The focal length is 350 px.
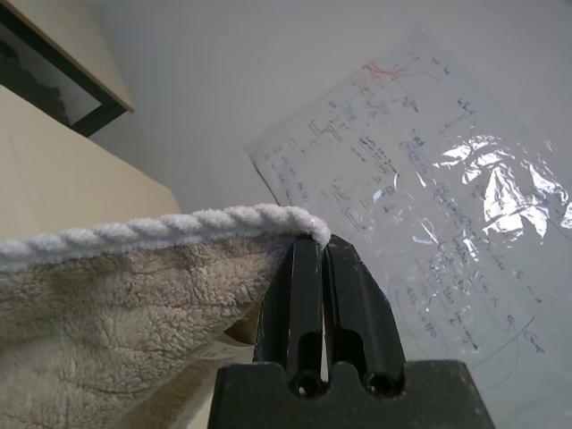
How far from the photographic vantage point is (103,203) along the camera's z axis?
0.750 metres

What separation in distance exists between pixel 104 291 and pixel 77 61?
1225 mm

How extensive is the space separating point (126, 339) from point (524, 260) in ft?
3.833

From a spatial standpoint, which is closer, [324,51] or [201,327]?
[201,327]

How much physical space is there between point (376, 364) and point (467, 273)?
1.113m

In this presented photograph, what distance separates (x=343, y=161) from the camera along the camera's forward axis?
118.7 centimetres

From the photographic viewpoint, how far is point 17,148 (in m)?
0.587

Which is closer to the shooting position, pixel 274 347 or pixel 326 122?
pixel 274 347

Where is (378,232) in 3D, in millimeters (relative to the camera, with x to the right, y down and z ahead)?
(300, 52, 1115)

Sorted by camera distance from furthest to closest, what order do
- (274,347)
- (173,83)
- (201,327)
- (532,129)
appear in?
(173,83)
(532,129)
(201,327)
(274,347)

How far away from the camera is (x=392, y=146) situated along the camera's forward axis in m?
1.161

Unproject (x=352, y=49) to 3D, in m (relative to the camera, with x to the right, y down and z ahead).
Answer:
(0.251, -0.606, 1.274)

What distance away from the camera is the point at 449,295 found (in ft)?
3.411

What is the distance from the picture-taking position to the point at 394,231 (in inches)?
43.56

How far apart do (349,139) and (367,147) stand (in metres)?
0.067

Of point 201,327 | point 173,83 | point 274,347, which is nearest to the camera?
point 274,347

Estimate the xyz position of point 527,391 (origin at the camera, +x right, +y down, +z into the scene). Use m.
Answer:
(0.661, 0.472, 0.953)

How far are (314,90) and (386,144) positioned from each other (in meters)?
0.338

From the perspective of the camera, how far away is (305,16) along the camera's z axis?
1.356m

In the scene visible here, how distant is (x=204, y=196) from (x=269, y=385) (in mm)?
1354

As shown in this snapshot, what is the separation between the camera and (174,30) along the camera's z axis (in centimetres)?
154.1

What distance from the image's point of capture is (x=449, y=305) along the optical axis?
1035 millimetres

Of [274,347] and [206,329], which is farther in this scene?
[206,329]
